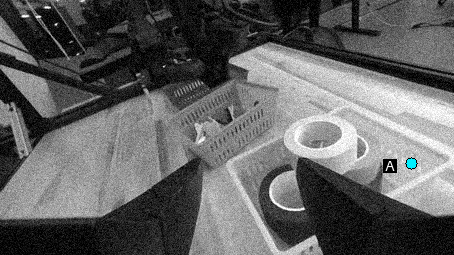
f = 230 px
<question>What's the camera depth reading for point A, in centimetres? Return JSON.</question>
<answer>{"value_cm": 19.9}</answer>
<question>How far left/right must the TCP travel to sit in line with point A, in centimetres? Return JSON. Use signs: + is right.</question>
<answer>{"right_cm": 14.6}</answer>
